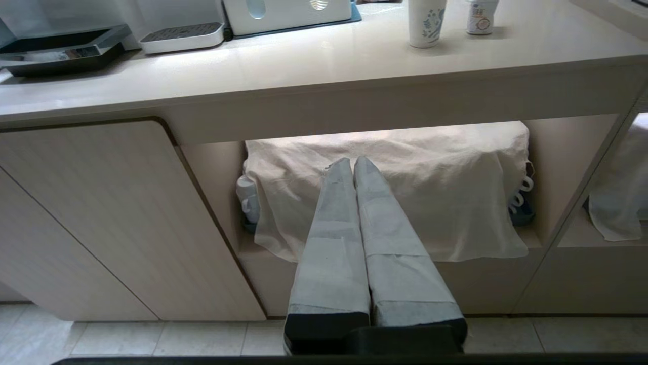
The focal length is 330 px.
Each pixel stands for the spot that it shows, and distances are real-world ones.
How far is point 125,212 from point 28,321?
3.371 ft

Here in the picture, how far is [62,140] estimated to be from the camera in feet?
2.10

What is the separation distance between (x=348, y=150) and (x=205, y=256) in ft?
1.58

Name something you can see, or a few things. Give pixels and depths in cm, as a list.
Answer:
- cup (425, 23): 56.2 cm

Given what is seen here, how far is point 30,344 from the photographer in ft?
4.15

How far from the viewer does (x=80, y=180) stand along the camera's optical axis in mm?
715

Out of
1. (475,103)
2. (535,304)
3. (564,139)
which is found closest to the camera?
(475,103)

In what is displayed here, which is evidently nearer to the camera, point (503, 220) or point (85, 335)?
point (503, 220)

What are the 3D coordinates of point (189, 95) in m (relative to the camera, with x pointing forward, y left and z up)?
(0.568, 0.234, 0.159)

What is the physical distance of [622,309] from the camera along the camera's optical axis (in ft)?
3.36

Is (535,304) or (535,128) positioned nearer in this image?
(535,128)

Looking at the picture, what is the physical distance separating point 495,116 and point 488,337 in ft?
2.72

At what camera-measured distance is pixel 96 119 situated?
611mm

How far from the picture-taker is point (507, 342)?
3.465 feet

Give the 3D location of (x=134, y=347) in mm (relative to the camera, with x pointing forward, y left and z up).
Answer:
(1191, 691, -581)

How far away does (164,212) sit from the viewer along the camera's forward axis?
77.5 centimetres

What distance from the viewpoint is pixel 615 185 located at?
0.82 m

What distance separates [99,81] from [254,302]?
0.75m
